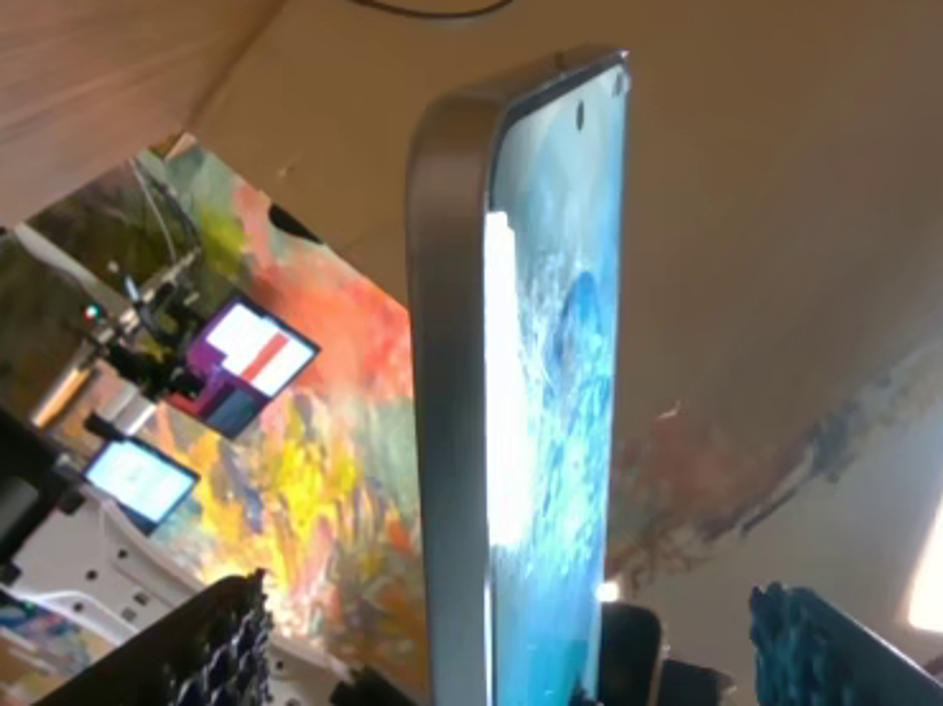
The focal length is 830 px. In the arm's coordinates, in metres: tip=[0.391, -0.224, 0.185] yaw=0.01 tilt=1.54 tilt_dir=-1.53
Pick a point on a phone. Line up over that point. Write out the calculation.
Phone: pixel (485, 347)
Going straight down, the gripper lands: left of the image
Offset right in the image ≈ 0.025 m
Offset up in the image ≈ 0.007 m
Image right, in the arm's axes = (cos(yaw), sin(yaw)) = (cos(0.01), sin(0.01)) = (1.000, 0.010)
Image up, in the arm's axes = (-sin(yaw), cos(yaw)) = (-0.010, 1.000)
Move = offset right * image right + offset up * image up = 0.025 * (1.000, 0.010) + 0.007 * (-0.010, 1.000) = (0.025, 0.007) m
Goal = tip + move = (0.391, -0.224) + (0.025, 0.007) = (0.416, -0.217) m
Length of the move = sqrt(0.025^2 + 0.007^2) = 0.026 m
Already lined up (within 0.02 m)? 0.026 >= 0.02, so no
